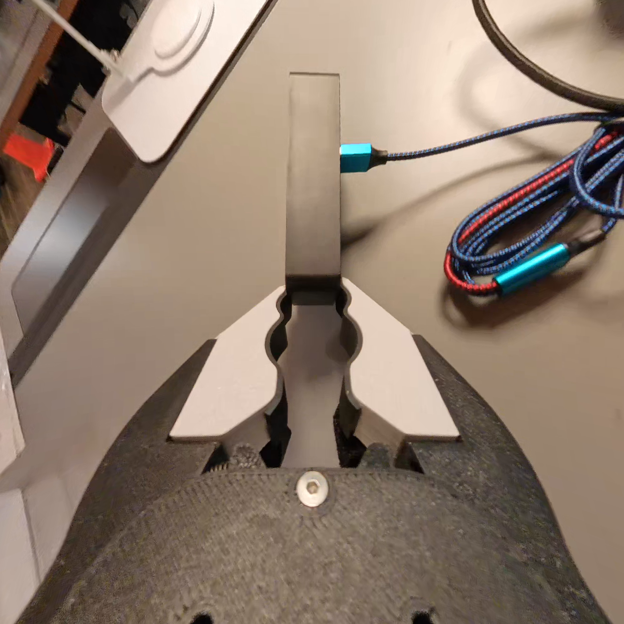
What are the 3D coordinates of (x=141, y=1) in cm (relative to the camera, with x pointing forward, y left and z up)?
(150.2, 97.6, 178.2)

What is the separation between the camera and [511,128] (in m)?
0.12

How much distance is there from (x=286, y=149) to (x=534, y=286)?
172 millimetres

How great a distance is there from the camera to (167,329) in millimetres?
215

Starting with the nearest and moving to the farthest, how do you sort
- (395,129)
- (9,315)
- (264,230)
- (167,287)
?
1. (395,129)
2. (264,230)
3. (167,287)
4. (9,315)

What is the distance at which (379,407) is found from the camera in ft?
0.23

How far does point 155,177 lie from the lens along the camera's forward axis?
24.7cm

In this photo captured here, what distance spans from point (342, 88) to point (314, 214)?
0.397ft

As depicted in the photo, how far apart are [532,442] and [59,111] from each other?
1.79 metres

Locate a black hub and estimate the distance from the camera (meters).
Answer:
(312, 175), 0.119 meters

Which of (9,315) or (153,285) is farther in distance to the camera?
(9,315)

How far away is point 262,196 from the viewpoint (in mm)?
191

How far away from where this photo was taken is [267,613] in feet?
0.12

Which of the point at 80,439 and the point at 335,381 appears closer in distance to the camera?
the point at 335,381

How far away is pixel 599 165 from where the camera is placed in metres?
0.11

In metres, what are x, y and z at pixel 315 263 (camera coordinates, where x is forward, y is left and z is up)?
(0.113, -0.001, 0.021)

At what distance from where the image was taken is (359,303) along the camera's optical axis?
11.3 centimetres

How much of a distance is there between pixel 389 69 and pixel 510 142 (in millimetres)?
88
